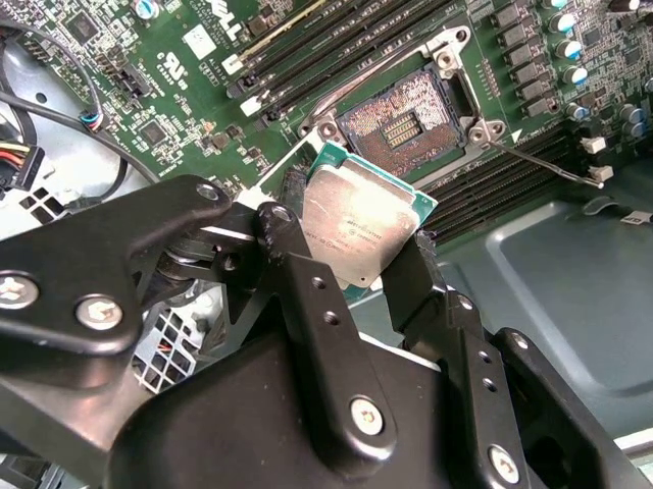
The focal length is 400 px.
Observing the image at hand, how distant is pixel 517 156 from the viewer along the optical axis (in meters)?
0.23

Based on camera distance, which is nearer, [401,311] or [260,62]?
[401,311]

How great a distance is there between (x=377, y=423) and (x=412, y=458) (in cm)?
1.2

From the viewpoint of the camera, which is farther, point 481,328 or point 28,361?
point 481,328

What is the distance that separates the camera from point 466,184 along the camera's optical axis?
0.808ft

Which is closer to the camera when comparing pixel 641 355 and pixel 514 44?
pixel 641 355

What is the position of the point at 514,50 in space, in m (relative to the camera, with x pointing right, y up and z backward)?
(0.096, 0.098, -0.203)

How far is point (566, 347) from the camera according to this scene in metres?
0.18

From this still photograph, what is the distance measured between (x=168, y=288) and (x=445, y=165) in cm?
18.3

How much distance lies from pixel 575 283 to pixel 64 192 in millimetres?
304

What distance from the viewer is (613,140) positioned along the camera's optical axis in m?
0.23

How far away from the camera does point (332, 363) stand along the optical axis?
71 millimetres

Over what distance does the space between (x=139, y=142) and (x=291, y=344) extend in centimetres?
19.7

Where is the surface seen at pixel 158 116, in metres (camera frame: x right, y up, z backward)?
(-0.092, 0.070, -0.223)

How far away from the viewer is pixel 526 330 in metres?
0.20

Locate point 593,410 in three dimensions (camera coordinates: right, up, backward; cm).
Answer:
(10.6, -6.7, -15.8)

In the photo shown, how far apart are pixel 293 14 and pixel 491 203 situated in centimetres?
15.9

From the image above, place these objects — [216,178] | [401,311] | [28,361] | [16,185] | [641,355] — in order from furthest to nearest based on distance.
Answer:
[216,178] > [16,185] > [641,355] > [401,311] > [28,361]

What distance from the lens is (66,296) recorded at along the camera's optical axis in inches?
2.42

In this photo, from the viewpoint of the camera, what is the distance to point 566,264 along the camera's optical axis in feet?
0.72

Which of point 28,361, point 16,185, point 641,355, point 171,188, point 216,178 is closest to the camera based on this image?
point 28,361

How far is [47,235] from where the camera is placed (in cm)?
7.0

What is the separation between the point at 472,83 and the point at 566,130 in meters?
0.06
